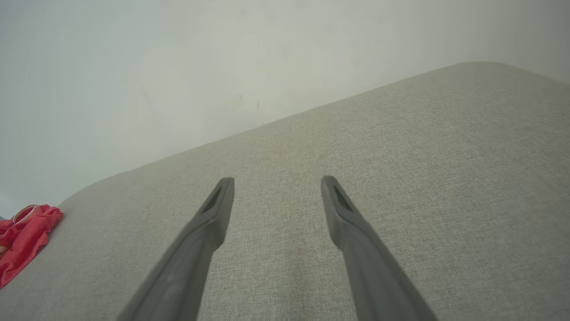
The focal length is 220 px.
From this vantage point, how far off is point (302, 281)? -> 17.5 cm.
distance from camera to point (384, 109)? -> 31.6 cm.
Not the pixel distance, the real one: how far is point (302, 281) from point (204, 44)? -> 54.4 cm.
